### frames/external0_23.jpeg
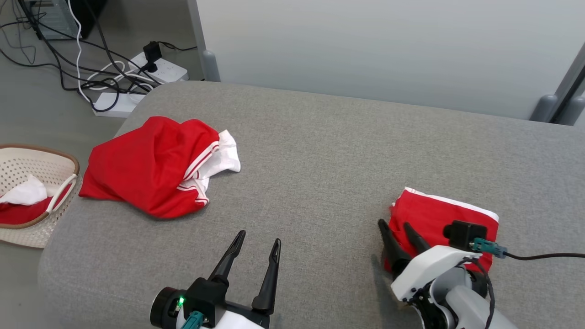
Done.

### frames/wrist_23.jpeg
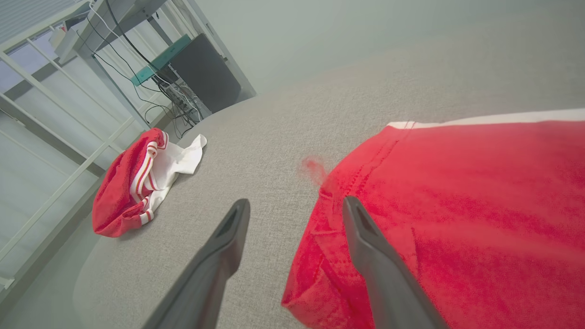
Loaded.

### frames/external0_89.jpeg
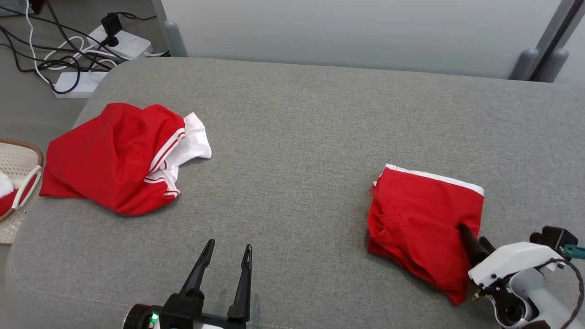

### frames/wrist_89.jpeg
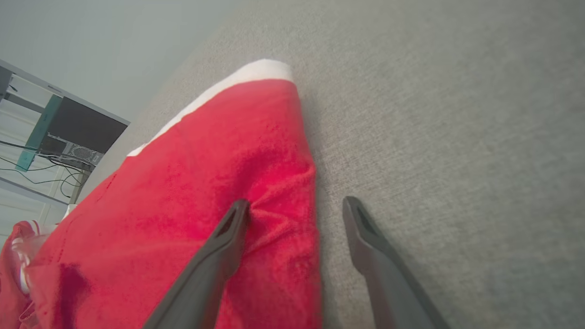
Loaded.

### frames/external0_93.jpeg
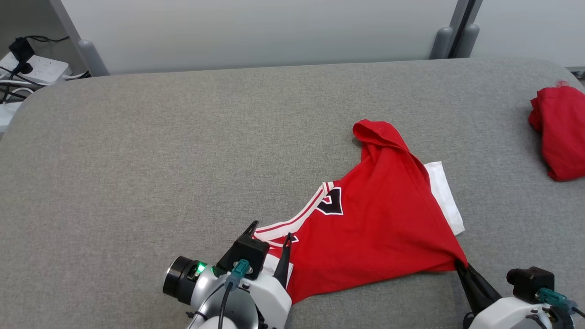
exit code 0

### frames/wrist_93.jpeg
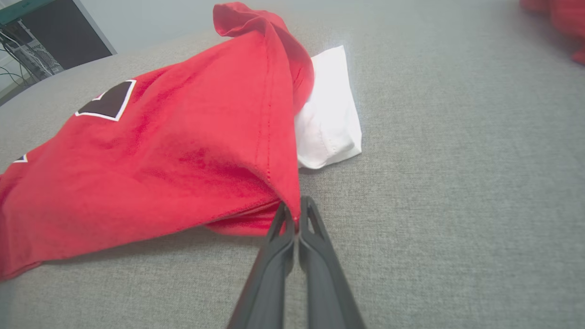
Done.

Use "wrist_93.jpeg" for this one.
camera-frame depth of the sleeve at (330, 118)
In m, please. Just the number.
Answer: 0.15
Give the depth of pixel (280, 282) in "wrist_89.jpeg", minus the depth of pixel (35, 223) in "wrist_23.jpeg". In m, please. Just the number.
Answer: -1.61
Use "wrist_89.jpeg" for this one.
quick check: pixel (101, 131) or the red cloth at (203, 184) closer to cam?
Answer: red cloth at (203, 184)
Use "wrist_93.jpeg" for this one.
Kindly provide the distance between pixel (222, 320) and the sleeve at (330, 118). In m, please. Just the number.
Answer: 0.13
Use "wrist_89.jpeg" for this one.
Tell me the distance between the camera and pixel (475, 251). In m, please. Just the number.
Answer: 0.07
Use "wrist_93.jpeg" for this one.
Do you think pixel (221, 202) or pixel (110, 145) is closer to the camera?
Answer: pixel (221, 202)
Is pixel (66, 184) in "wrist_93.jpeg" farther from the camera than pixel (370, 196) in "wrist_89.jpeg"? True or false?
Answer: True.
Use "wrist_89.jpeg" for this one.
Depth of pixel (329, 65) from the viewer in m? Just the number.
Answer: 0.13
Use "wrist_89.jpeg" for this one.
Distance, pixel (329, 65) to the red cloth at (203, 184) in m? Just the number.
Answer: 0.09
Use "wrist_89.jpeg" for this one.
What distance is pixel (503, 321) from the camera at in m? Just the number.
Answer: 0.06
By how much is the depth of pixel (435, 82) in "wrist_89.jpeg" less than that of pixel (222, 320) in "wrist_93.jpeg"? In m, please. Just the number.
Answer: 0.02
